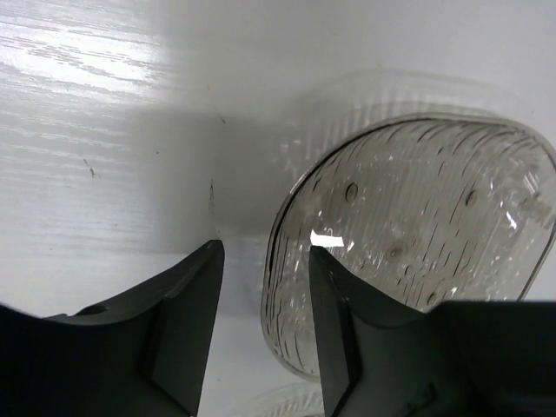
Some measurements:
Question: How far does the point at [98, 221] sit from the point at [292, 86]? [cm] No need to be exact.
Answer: 9 cm

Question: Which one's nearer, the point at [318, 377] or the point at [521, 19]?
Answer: It looks like the point at [521, 19] is nearer.

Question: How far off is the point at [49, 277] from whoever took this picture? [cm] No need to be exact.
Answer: Somewhere near 14 cm.

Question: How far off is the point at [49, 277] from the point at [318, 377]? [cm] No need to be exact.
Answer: I get 15 cm.

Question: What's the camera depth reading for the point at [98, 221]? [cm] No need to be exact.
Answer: 13 cm from the camera.

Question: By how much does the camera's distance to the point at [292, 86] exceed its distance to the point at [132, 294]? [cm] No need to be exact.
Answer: By about 4 cm.

